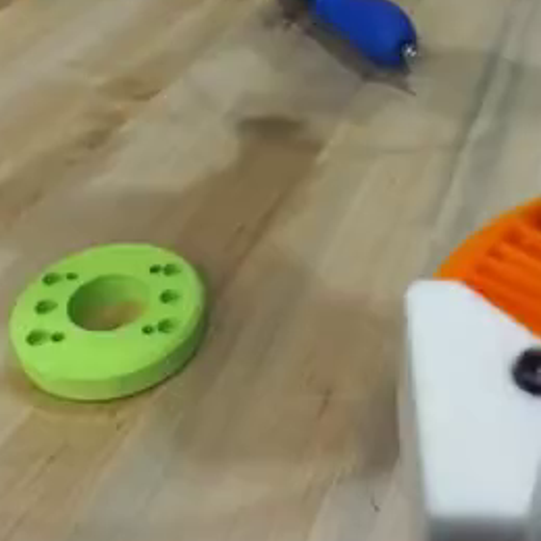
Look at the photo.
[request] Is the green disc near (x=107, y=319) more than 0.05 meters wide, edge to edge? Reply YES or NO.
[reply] YES.
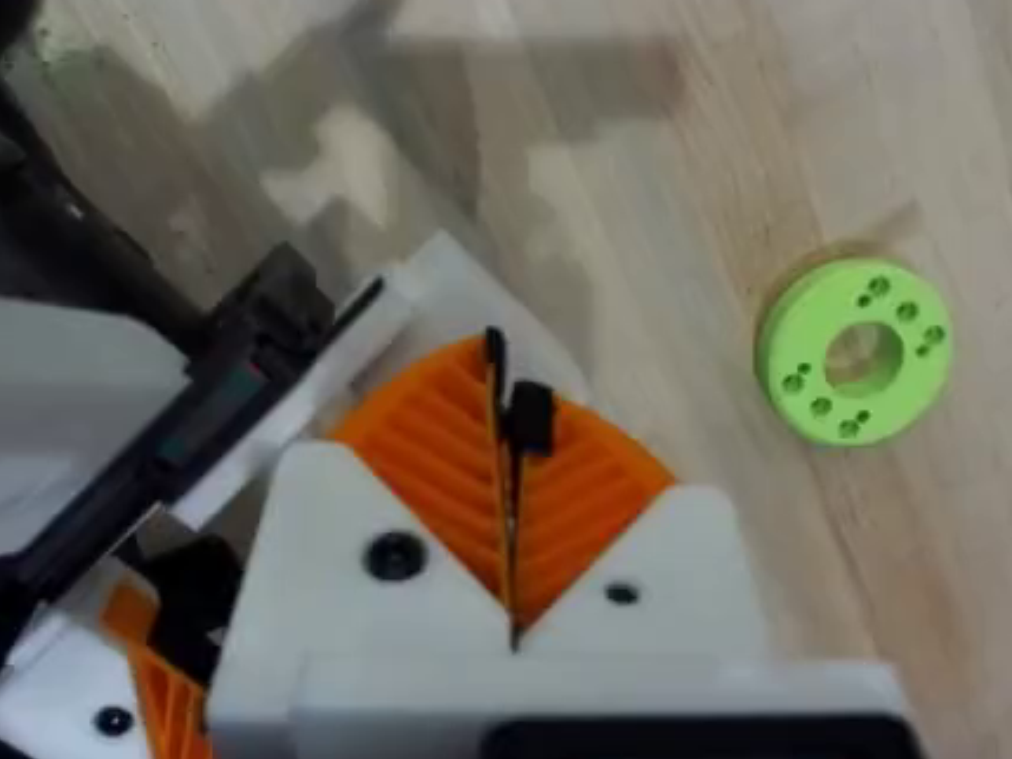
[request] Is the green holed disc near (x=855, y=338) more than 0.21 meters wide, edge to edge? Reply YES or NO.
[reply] NO.
